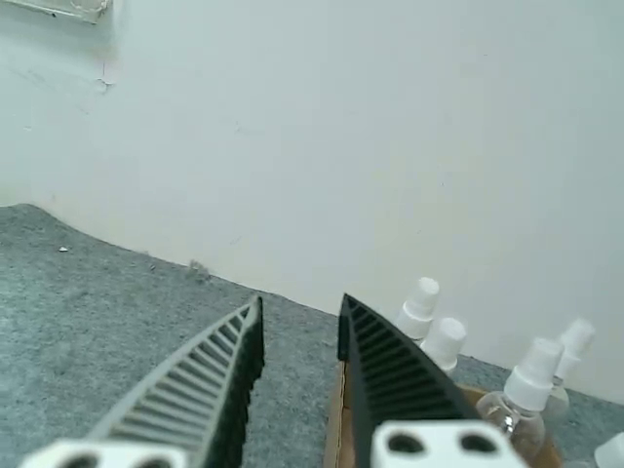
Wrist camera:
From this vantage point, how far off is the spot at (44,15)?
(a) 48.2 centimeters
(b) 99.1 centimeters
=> (a)
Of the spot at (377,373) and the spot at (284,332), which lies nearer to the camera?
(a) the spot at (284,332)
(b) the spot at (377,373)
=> (b)
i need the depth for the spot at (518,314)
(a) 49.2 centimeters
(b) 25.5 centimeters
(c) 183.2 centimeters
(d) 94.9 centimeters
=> (a)
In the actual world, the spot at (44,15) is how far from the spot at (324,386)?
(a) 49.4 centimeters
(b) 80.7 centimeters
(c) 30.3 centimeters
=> (a)
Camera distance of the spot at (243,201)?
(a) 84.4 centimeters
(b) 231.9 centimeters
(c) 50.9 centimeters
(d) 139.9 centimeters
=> (c)
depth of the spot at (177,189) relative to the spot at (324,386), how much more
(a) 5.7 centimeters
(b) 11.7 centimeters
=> (b)
